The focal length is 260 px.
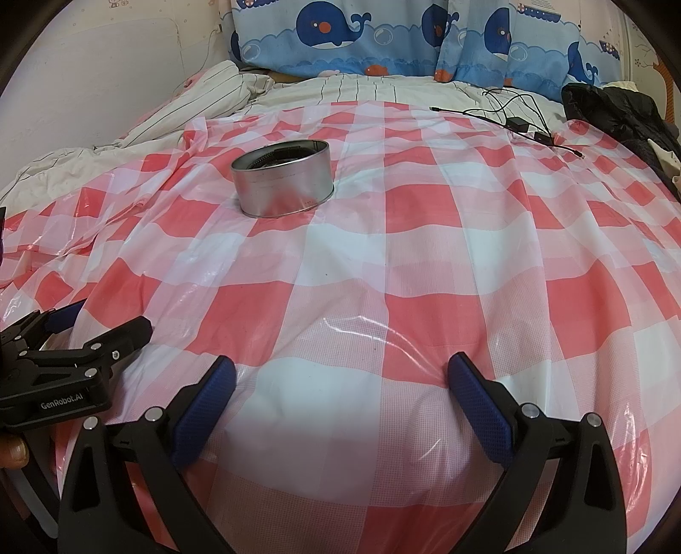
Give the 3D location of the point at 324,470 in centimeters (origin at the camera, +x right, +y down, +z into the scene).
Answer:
(-0.7, 6.7, 7.8)

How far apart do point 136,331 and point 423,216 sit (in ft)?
0.67

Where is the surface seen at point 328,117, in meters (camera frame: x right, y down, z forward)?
(-0.025, -0.315, 0.420)

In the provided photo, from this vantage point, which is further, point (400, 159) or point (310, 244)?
point (400, 159)

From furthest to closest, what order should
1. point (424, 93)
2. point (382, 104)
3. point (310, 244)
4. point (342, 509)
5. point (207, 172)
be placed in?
point (424, 93), point (382, 104), point (207, 172), point (310, 244), point (342, 509)

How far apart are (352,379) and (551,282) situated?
0.426 ft

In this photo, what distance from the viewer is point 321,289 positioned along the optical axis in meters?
0.14

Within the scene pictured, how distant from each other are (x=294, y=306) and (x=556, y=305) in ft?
0.48

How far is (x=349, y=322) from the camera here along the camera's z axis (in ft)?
0.41

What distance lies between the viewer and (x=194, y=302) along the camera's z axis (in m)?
0.15

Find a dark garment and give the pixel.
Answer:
[616,111]

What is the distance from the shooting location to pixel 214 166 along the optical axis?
25.8 cm

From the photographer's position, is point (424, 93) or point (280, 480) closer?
point (280, 480)

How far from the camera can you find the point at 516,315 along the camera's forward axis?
4.35 inches

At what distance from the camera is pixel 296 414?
3.68 inches

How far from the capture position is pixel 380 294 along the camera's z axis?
13.7 cm

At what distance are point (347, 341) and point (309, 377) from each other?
0.95 inches

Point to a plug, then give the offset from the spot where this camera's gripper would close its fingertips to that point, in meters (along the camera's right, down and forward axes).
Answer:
[516,121], offset (0.421, -0.433, 0.305)

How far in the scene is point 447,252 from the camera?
15.2 cm
